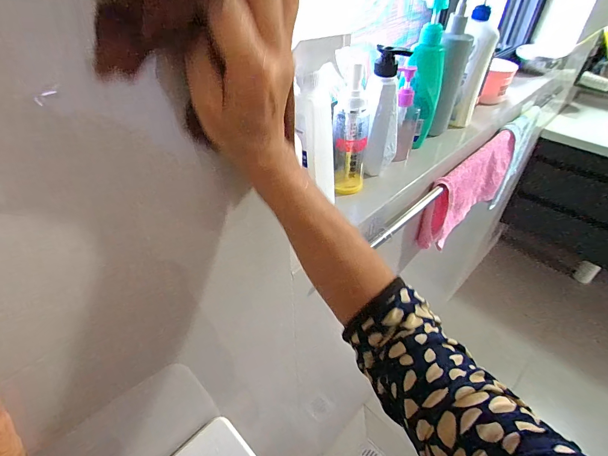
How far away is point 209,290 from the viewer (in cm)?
133.8

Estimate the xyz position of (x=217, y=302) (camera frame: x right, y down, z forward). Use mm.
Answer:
(-341, 294, 1337)

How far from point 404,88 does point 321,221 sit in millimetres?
425

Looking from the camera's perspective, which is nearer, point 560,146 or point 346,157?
point 346,157

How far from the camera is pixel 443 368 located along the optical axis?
0.26 metres

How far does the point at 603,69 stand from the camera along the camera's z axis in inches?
47.81

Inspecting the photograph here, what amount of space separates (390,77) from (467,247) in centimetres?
127.3

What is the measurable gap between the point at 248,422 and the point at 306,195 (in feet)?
4.24

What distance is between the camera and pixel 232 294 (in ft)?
4.37

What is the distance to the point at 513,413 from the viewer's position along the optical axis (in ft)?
0.72

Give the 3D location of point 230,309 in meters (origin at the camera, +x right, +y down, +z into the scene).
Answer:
(-0.292, 0.325, 1.345)

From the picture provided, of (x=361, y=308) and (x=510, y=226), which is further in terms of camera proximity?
(x=510, y=226)

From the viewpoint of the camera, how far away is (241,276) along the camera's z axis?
1.33 m

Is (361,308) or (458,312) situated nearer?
(361,308)

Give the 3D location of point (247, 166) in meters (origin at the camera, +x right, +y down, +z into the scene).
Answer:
(-0.041, -0.044, 0.243)

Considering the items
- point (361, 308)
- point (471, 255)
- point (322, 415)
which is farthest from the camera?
point (471, 255)

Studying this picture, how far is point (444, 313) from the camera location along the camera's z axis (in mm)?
1816

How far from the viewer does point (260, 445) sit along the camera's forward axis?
1260mm

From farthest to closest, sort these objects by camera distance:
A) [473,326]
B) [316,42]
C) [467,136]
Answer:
[473,326]
[467,136]
[316,42]

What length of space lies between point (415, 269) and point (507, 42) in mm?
1090

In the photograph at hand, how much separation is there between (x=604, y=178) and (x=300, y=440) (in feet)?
4.74

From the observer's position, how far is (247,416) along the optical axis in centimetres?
128.5

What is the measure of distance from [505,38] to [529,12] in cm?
8.9
